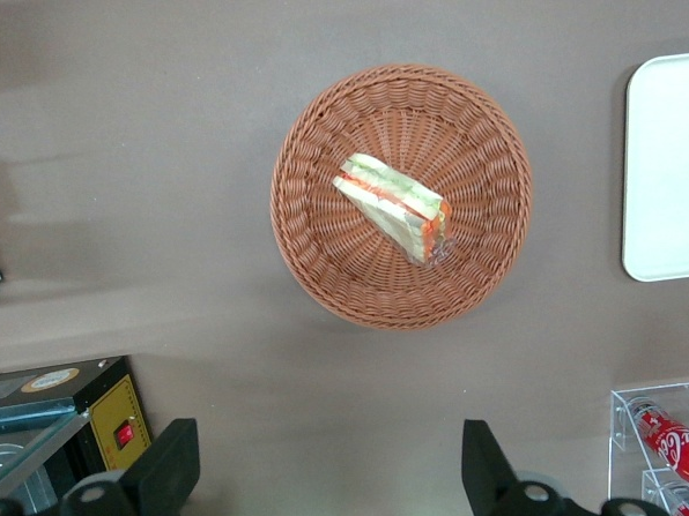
<question>Do I correct left or right to get aligned with the sandwich?</question>
<answer>Right, I think.</answer>
<question>Do I correct left or right to get aligned with the round reddish-brown basket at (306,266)?</question>
<answer>Left, I think.</answer>
<question>how far ahead along the gripper direction is the round reddish-brown basket</question>
<answer>About 0.371 m along the axis.</answer>
<question>how far ahead along the gripper direction is the sandwich</question>
<answer>The sandwich: 0.302 m.</answer>
